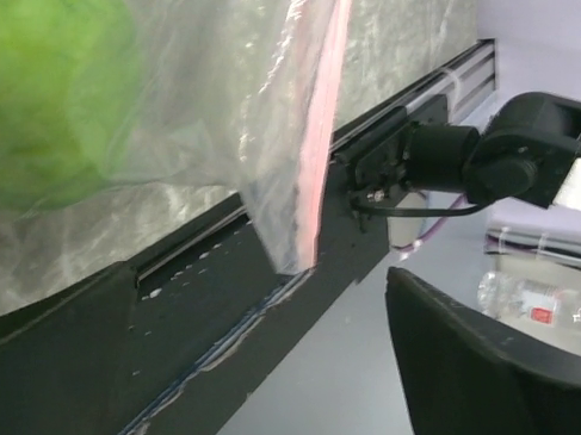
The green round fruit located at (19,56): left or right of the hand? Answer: My answer: left.
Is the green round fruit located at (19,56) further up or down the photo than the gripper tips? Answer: In the photo, the green round fruit located at (19,56) appears further up.
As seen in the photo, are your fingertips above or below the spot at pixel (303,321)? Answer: The fingertips appear above the spot at pixel (303,321) in the photo.
